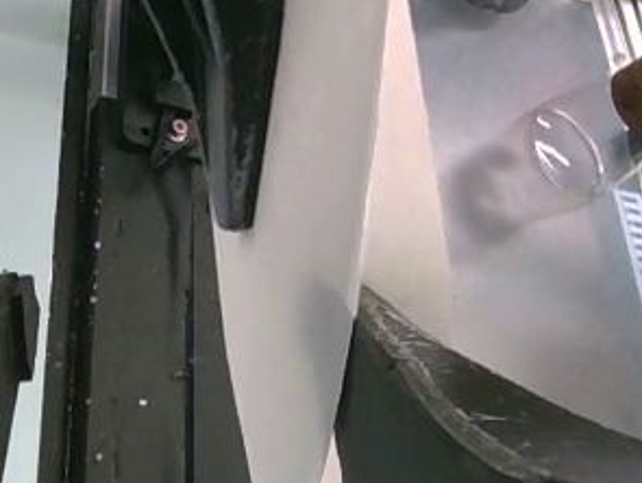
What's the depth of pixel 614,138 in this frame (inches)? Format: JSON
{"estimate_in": 28.2}

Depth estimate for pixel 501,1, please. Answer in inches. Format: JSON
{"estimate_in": 30.0}

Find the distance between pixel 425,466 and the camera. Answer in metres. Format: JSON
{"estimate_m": 0.094}

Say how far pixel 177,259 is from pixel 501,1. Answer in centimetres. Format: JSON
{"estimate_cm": 42.2}

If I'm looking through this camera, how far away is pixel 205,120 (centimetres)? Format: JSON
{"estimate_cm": 17.7}

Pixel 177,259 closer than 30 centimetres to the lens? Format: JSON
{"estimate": false}

